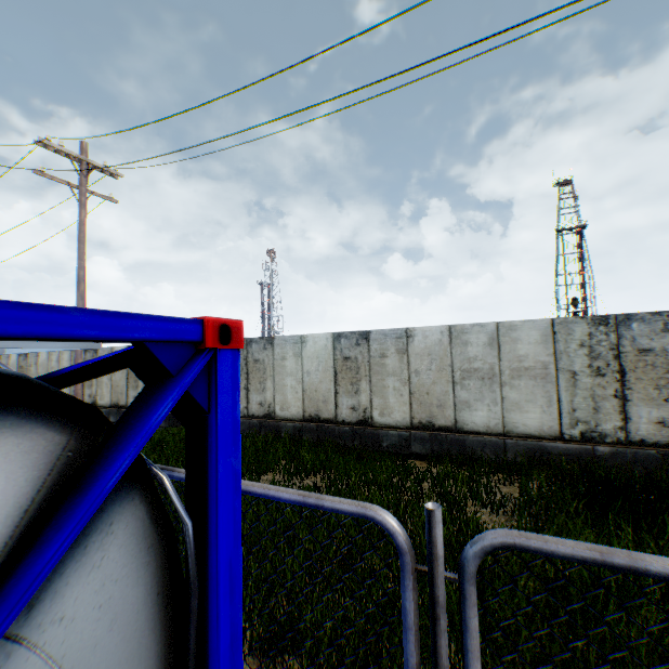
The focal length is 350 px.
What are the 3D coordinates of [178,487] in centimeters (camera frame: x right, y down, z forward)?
(-344, 338, 766)

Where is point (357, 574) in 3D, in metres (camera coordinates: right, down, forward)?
(0.30, 3.04, 4.41)

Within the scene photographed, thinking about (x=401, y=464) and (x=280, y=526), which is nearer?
(x=280, y=526)

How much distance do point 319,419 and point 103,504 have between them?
10.4m

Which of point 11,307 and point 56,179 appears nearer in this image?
point 11,307

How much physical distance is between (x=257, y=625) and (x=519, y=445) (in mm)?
7267

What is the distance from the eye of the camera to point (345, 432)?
10914 millimetres

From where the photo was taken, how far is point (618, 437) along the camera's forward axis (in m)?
7.81

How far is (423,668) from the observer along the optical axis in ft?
11.0

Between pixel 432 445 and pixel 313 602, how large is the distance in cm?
669

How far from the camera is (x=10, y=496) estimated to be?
98cm

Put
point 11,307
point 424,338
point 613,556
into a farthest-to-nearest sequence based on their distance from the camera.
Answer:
point 424,338 > point 613,556 > point 11,307

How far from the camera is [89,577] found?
1.13m

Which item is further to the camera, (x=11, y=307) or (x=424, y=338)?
(x=424, y=338)

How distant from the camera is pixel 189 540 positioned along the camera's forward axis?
1452 millimetres

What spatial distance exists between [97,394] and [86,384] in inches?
46.6

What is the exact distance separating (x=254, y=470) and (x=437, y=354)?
587 centimetres

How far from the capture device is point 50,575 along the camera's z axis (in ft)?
3.37

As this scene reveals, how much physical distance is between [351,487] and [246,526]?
7.85 ft

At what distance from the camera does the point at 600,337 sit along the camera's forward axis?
8.04 meters

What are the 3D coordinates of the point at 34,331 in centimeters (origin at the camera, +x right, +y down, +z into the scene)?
(-79, -1, 92)

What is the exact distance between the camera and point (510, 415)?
884 cm

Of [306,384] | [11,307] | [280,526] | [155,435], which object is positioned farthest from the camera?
[155,435]
